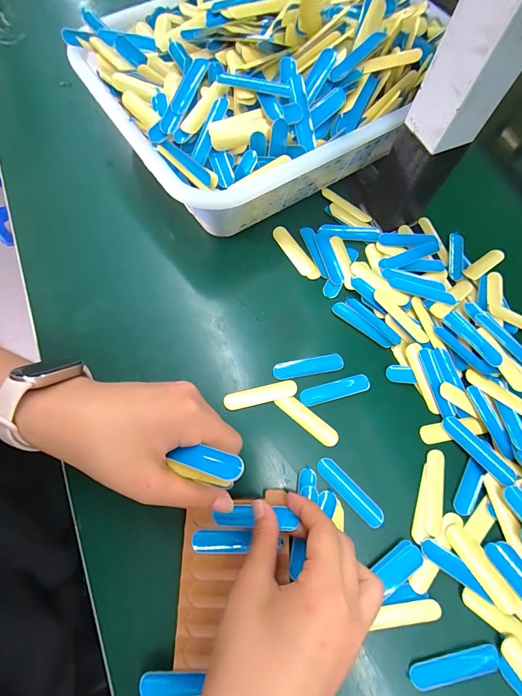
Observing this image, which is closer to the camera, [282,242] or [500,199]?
[282,242]

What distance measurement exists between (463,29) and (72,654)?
517 mm

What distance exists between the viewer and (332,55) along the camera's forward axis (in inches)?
10.77

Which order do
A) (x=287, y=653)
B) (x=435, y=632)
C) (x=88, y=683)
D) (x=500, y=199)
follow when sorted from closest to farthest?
(x=287, y=653)
(x=435, y=632)
(x=88, y=683)
(x=500, y=199)

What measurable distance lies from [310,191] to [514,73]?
6.67 inches

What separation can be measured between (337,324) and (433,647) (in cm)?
24.9

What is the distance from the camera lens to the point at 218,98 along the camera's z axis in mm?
271

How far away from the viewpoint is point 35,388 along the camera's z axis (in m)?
0.198

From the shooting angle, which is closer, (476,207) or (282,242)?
(282,242)

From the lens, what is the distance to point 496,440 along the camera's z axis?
26.6 centimetres

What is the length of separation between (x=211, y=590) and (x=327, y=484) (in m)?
0.110

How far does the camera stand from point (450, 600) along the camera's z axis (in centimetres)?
23.3

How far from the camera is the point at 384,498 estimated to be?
0.841 ft

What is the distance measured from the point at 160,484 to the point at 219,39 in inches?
14.65

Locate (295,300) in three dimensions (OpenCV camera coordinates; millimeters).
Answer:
(33, -46, 315)

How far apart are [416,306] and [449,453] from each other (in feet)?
0.434

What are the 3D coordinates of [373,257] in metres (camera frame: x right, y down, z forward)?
(0.115, -0.092, 0.330)

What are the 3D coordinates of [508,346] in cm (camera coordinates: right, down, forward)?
(22.2, -0.2, 29.1)

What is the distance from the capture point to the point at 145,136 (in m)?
0.267

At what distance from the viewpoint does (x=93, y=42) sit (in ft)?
0.989

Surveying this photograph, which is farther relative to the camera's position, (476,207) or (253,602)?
(476,207)

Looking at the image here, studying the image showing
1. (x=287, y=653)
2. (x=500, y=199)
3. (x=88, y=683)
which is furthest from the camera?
(x=500, y=199)

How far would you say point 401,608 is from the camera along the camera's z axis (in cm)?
23.0
